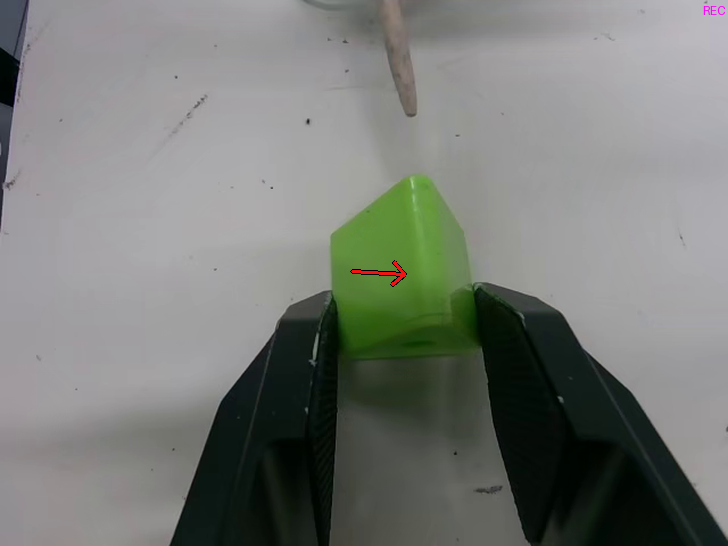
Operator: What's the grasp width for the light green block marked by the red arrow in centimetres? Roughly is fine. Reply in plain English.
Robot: Width-wise, the light green block marked by the red arrow comes in at 3 cm.
